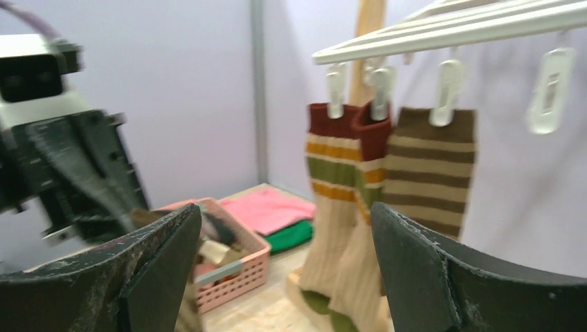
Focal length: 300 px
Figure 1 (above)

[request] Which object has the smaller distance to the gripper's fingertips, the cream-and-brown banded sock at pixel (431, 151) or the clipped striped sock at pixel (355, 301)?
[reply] cream-and-brown banded sock
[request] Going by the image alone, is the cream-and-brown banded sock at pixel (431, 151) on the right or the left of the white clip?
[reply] left
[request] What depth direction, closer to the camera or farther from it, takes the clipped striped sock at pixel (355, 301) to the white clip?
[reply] closer
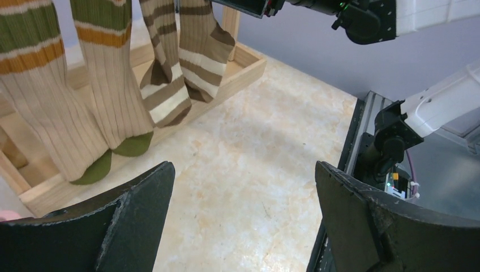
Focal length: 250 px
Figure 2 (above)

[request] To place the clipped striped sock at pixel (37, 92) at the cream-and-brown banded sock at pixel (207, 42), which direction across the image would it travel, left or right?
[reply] right
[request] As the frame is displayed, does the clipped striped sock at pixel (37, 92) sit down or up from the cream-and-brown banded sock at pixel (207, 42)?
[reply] down
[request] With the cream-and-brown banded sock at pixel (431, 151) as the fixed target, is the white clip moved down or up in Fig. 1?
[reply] down
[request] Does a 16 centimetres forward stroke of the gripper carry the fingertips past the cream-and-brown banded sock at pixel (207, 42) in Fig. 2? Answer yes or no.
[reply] No.
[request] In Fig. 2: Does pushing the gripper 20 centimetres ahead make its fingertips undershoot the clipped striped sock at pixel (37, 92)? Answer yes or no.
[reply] No.
